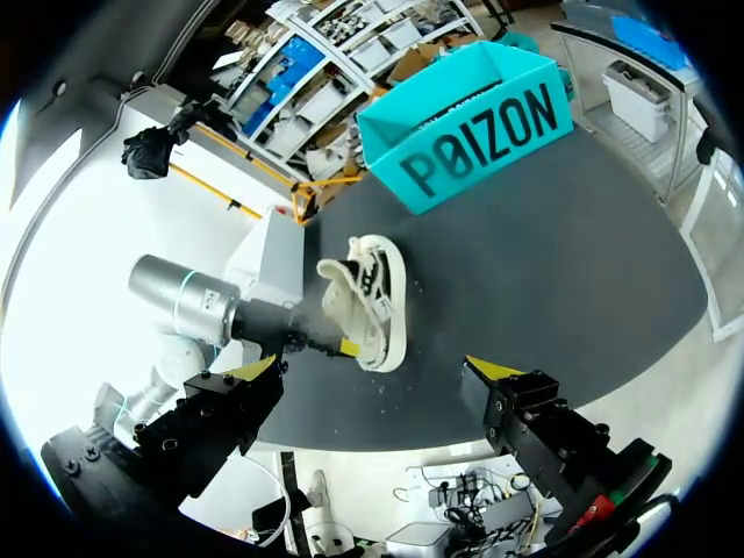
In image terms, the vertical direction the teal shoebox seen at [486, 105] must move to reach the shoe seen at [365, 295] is down.
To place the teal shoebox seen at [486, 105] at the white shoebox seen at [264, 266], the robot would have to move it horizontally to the left in the image.
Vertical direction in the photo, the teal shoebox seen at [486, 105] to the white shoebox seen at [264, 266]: down.
